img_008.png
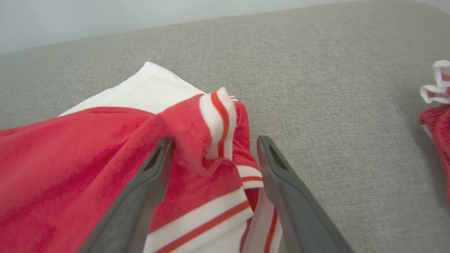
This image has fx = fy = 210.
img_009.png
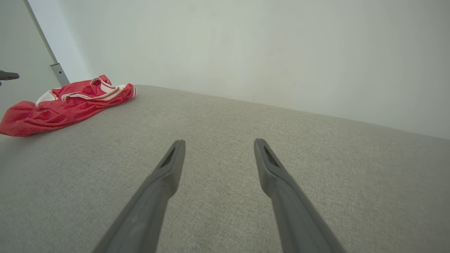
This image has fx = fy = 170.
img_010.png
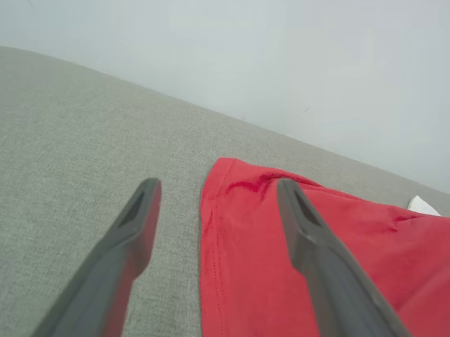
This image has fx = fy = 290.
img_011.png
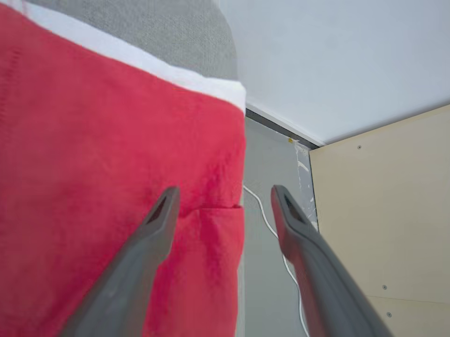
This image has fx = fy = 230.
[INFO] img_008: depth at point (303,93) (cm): 19
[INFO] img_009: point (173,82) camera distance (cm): 72
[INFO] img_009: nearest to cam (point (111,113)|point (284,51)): point (111,113)
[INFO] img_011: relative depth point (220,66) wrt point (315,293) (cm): 20
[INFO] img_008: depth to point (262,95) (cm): 20
